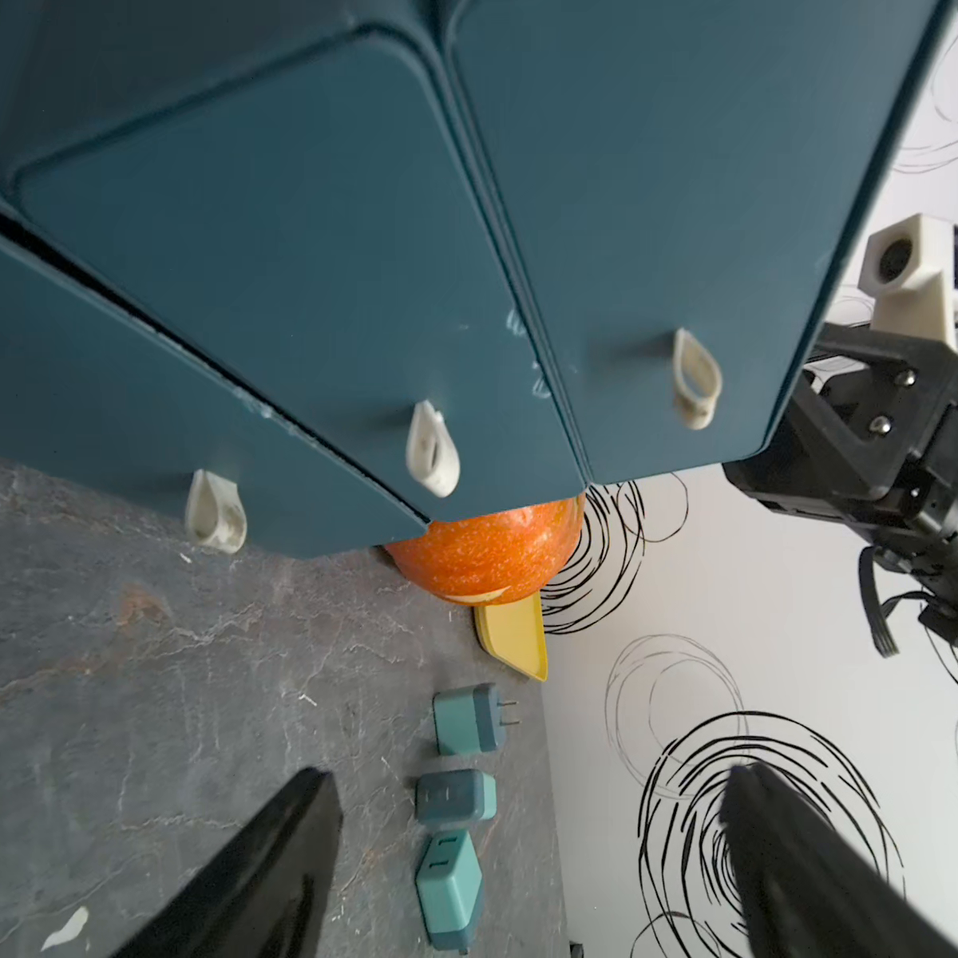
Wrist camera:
The left/right gap between the gripper fingers and the teal plug @ 448,880 measures 0.048 meters left.
To face the dark teal drawer @ 687,131 head-on, the hand should translate 0.025 meters right and 0.096 meters up.
The up/down offset of the teal plug @ 448,880 from the tool axis, in the gripper's frame, is 0.249 meters down.
Looking down the gripper's axis, the fingertips are behind the teal plug @ 448,880 by 0.121 meters.
